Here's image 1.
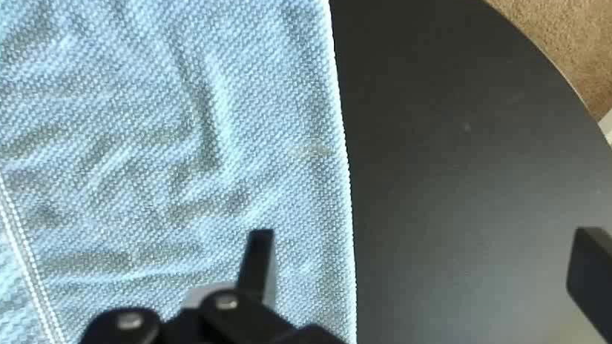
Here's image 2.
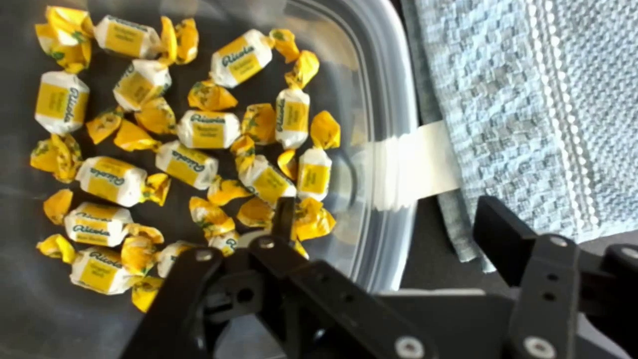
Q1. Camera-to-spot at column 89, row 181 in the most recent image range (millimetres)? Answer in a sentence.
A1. From the lens, the spot at column 89, row 181 in the most recent image is about 151 millimeters away.

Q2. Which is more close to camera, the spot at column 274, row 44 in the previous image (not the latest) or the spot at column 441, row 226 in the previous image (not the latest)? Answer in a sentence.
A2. Weighing the spot at column 274, row 44 in the previous image (not the latest) against the spot at column 441, row 226 in the previous image (not the latest) for camera distance, the nearer is the spot at column 274, row 44 in the previous image (not the latest).

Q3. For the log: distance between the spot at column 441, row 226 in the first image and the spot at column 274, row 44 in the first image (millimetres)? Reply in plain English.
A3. Straight-line distance, the spot at column 441, row 226 in the first image to the spot at column 274, row 44 in the first image: 229 millimeters.

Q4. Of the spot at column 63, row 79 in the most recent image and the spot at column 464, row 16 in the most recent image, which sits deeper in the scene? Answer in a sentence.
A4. Between the spot at column 63, row 79 in the most recent image and the spot at column 464, row 16 in the most recent image, the greater distance from the camera belongs to the spot at column 464, row 16 in the most recent image.

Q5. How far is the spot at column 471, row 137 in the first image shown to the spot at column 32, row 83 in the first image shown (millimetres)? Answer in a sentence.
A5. The spot at column 32, row 83 in the first image shown lies at a distance from the spot at column 471, row 137 in the first image shown of about 357 millimeters.

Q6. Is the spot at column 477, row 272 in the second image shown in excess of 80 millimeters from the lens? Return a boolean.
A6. true

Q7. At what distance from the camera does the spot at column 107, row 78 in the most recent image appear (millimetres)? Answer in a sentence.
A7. Looking through the camera, the spot at column 107, row 78 in the most recent image is about 155 millimeters away.

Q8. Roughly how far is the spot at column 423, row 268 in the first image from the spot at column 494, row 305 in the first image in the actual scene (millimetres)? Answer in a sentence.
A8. The distance of the spot at column 423, row 268 in the first image from the spot at column 494, row 305 in the first image is about 100 millimeters.

